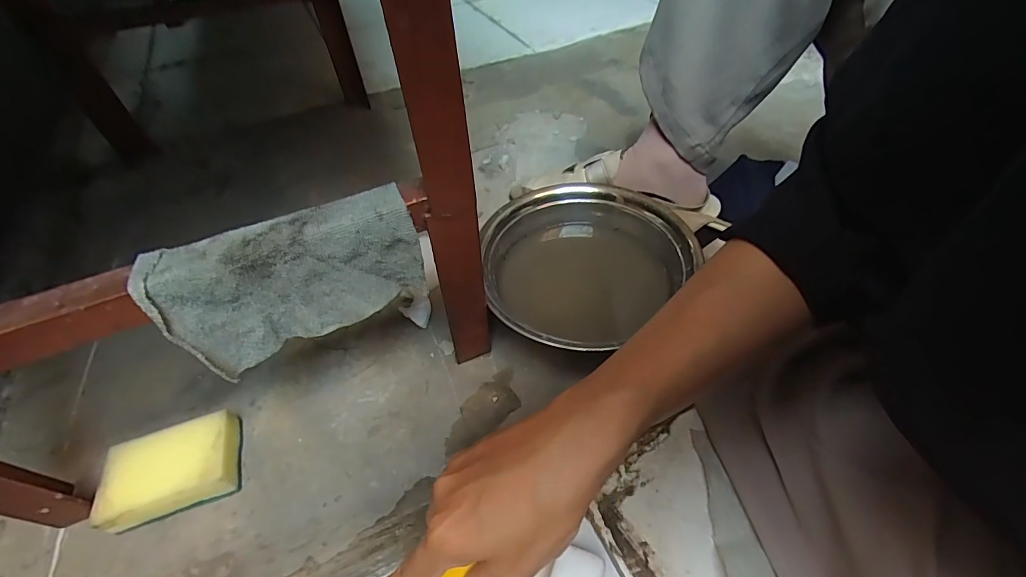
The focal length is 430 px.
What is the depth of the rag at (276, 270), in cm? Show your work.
Endpoints: (146, 315), (419, 238)
Actual size ~ 20.5 cm
Apparent size = sqrt((419 - 146)**2 + (315 - 238)**2) = 284 px
Distance = focal length * actual size / apparent size = 430 * 20.5 / 284 = 31.0 cm
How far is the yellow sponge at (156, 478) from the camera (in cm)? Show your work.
Endpoints: (94, 498), (241, 447)
Actual size ~ 14.1 cm
Apparent size = sqrt((241 - 94)**2 + (498 - 447)**2) = 156 px
Distance = focal length * actual size / apparent size = 430 * 14.1 / 156 = 38.9 cm
